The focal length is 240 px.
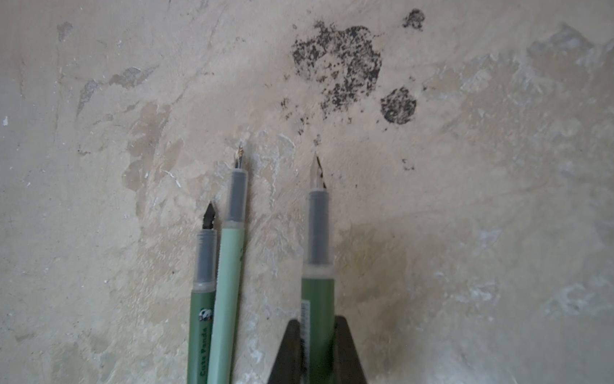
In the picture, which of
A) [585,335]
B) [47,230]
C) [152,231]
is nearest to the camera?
[585,335]

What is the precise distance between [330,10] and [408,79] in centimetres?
6.4

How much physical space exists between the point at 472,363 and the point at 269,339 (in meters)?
0.093

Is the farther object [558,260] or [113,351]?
[113,351]

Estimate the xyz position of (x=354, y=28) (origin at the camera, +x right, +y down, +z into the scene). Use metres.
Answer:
(0.028, -0.090, 0.144)

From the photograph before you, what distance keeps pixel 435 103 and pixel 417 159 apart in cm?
2.9

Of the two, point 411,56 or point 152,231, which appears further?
point 152,231

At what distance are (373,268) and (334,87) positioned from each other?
0.312 ft

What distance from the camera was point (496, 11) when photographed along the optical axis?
4.95 inches

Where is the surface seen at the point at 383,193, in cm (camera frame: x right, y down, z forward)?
(3.9, 0.1, 12.3)

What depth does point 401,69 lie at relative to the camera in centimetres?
13.3

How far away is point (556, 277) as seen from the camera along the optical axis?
100mm

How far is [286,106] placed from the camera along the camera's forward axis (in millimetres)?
146

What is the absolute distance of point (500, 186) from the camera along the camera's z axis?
111mm

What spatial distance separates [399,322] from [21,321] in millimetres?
241

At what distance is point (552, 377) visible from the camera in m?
0.095

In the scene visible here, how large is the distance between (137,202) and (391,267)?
159 millimetres

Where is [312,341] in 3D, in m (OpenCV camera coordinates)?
(0.002, 0.045, 0.079)

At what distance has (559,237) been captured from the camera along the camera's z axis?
0.103 m

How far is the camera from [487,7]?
12.7 centimetres

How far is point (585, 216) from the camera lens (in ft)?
0.333

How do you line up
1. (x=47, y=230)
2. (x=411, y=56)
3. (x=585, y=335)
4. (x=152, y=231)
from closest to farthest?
(x=585, y=335) < (x=411, y=56) < (x=152, y=231) < (x=47, y=230)

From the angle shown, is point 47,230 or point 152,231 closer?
point 152,231
